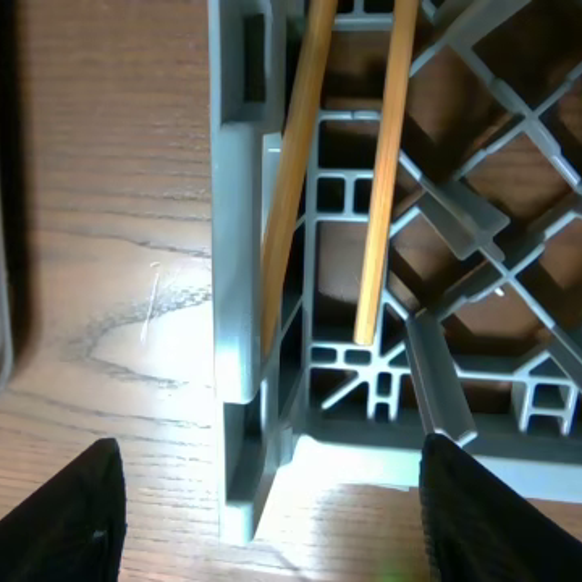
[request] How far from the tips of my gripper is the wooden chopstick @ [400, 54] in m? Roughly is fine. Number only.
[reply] 0.14
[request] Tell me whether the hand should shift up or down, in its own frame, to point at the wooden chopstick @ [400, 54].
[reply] up
